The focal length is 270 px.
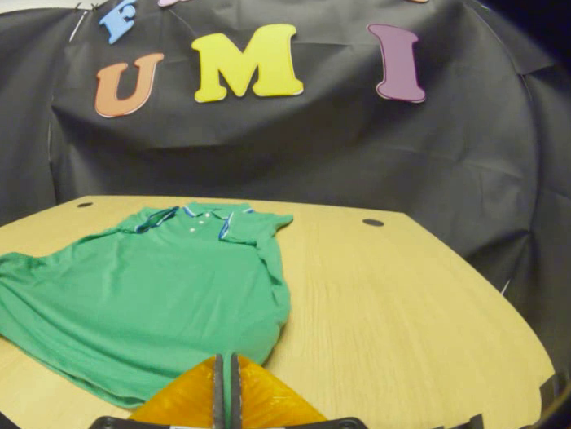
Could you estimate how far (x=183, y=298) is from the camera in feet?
0.890

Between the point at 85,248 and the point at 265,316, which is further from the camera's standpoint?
the point at 85,248

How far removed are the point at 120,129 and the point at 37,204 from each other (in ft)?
1.715

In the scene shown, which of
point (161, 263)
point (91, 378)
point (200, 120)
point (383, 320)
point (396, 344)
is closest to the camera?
point (91, 378)

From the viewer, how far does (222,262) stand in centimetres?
36.8

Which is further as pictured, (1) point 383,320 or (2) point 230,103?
(2) point 230,103

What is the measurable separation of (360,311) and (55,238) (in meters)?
0.594

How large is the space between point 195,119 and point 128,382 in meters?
0.796

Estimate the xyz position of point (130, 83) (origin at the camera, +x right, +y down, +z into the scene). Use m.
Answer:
(-0.520, -0.576, 0.713)

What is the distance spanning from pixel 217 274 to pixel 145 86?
2.700ft

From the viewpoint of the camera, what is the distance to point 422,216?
0.720 metres

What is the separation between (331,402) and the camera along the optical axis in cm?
15.1

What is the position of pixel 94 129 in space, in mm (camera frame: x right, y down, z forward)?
(-699, -408, 746)

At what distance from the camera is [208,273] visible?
33.5 centimetres

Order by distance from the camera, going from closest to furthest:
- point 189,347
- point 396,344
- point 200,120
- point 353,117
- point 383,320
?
point 189,347 < point 396,344 < point 383,320 < point 353,117 < point 200,120

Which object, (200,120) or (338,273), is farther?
(200,120)

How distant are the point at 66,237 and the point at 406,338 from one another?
2.057 feet

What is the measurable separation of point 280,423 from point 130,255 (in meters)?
0.387

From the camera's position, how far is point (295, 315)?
26.5cm

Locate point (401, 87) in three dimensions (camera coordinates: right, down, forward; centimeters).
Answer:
(35.0, -41.4, 60.2)

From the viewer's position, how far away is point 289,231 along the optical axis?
0.518m

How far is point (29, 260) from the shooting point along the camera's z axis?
0.853ft

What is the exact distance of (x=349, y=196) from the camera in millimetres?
758
